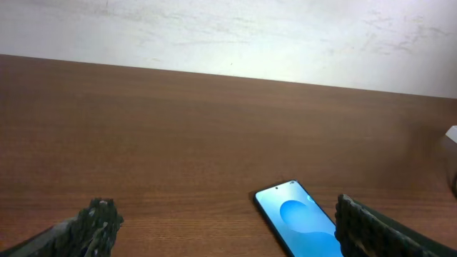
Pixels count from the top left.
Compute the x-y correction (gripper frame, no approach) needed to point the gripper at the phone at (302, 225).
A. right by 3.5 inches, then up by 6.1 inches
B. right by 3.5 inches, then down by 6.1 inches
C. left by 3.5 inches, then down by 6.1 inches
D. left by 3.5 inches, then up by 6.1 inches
B.

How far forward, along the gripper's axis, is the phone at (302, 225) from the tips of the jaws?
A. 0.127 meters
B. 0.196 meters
A.

